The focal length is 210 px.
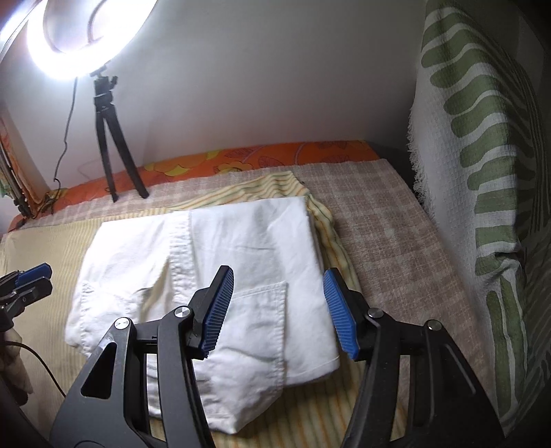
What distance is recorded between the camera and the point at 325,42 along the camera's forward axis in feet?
0.80

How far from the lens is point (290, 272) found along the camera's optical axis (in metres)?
0.18

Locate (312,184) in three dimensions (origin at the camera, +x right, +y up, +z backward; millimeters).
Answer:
(52, 47, -307)

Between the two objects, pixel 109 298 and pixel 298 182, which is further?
pixel 298 182

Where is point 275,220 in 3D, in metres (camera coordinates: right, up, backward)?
(-0.001, -0.004, -0.212)

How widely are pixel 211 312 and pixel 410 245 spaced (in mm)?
255

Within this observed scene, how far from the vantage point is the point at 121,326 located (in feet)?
0.19

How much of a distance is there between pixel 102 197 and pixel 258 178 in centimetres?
29.7

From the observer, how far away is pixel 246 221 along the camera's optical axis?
208 mm

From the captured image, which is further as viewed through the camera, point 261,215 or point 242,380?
point 261,215

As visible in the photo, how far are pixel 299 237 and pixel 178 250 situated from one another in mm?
113

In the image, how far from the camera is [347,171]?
0.33m

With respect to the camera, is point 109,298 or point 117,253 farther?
point 117,253

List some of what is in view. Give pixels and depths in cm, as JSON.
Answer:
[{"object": "checked beige blanket", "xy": [395, 234], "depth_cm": 24.7}]

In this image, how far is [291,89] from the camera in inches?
12.03

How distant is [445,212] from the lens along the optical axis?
0.26 meters

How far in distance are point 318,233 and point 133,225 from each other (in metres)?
0.21

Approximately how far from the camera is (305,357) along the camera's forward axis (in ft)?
0.41
